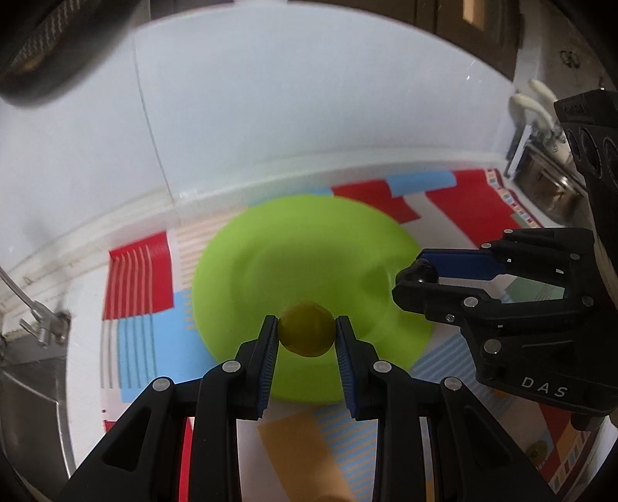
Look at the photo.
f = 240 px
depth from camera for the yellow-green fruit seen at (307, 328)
Around 101 millimetres.
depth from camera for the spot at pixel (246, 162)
Around 243 millimetres.
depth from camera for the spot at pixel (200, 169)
Around 225 millimetres.
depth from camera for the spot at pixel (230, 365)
Around 75 millimetres.
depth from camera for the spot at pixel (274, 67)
Around 170 millimetres.
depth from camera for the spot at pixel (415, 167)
Around 317 millimetres.
